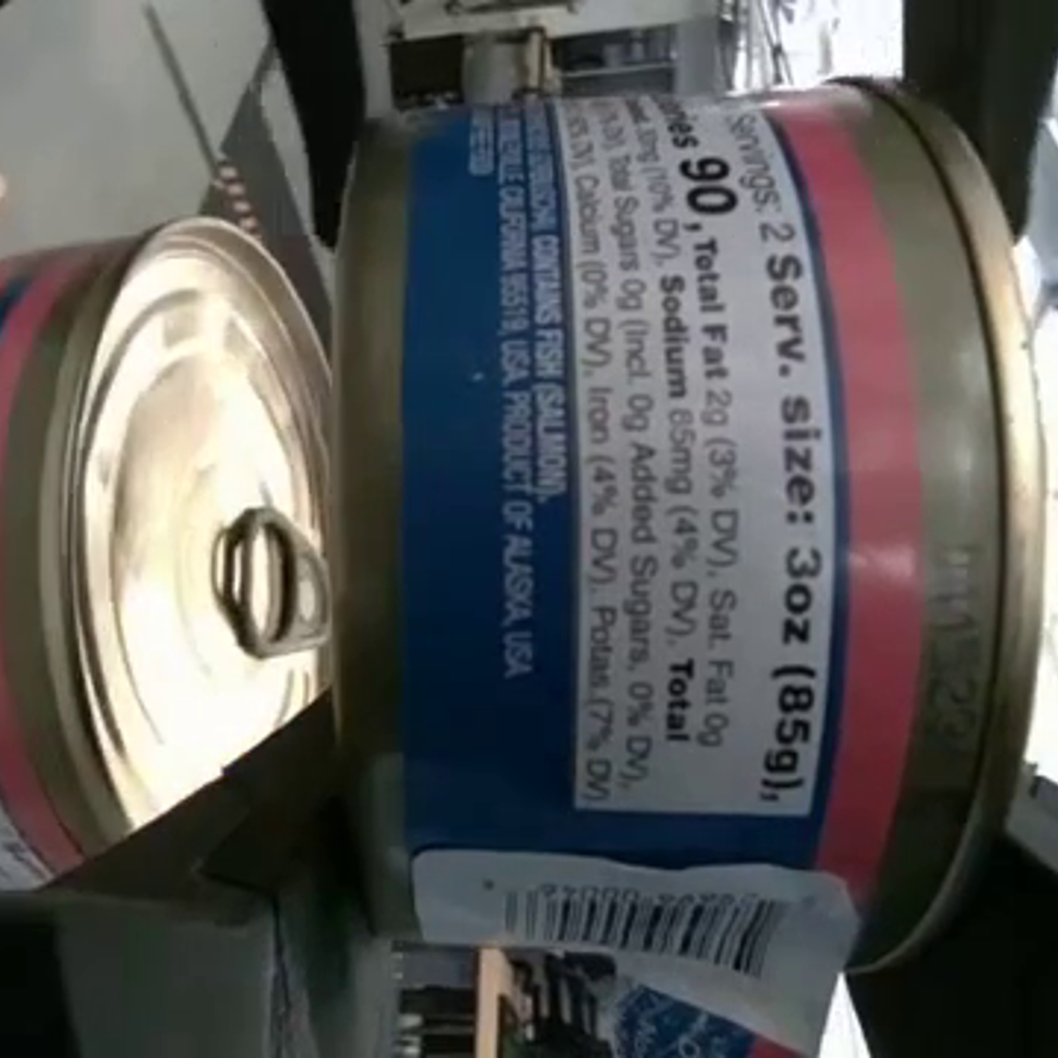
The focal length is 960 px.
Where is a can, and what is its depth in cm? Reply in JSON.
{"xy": [689, 568], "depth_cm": 6.2}
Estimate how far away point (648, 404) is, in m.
0.063
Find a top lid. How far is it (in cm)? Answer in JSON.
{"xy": [207, 392], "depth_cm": 11.7}
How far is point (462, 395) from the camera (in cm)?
6.4
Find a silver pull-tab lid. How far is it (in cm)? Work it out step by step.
Location: (271, 568)
Edges: (273, 512), (273, 656)
Size in the image = 656 − 512 = 144 px
Physical size ≈ 2.0 cm
Depth = focal length × physical size ÷ size in the image = 960 × 2.0 ÷ 144 = 13.3 cm
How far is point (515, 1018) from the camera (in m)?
2.626
